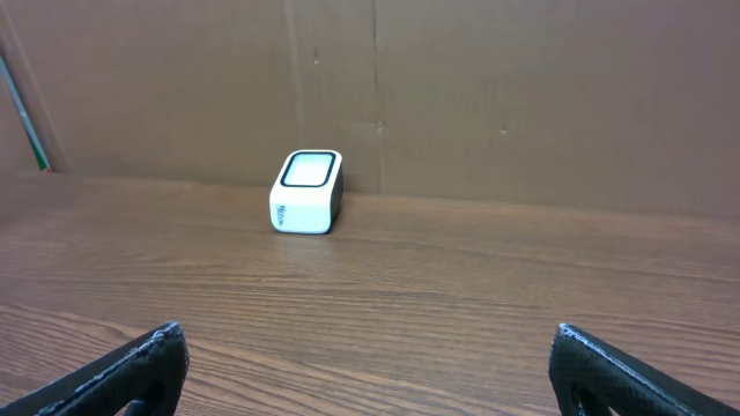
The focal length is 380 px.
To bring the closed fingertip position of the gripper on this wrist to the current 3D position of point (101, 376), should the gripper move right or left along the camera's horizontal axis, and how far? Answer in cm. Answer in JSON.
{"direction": "left", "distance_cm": 4.7}

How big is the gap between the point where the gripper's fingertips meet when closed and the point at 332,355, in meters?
0.258

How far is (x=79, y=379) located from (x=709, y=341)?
0.448 m

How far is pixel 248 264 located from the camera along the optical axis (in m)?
0.475

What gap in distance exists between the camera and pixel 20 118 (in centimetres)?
85.1

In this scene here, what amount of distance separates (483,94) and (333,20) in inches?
9.91

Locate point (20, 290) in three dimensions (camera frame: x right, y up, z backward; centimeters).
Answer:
(-41.1, -10.0, -44.1)

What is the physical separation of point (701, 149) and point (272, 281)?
58.4cm

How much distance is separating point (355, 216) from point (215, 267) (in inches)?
8.47

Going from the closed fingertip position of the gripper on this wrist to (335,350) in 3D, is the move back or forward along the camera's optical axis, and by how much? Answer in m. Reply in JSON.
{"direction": "forward", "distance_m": 0.243}

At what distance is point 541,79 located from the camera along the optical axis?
51.7 centimetres

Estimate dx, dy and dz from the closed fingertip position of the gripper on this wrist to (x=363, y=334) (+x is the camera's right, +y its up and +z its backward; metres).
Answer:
(-0.003, -0.086, -0.259)

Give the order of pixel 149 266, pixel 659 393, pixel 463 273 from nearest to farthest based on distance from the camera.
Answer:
pixel 659 393 < pixel 463 273 < pixel 149 266

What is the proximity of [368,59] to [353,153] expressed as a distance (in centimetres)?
15.4

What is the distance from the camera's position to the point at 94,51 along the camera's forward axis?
2.370 feet

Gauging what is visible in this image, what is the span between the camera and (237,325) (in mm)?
373

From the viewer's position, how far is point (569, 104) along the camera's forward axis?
0.520 metres

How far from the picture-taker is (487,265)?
0.449 m

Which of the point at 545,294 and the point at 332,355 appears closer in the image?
the point at 332,355

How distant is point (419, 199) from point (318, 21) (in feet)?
1.057

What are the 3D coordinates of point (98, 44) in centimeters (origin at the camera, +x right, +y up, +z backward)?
(-51.2, 31.0, -71.1)

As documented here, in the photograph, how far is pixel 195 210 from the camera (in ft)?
2.062

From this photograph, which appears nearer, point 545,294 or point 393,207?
point 545,294

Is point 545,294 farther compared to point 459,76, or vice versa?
point 459,76

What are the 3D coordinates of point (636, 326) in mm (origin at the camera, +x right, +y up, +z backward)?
(252, -112, -347)

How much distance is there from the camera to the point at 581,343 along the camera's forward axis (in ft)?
0.267

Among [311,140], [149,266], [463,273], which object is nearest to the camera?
[463,273]
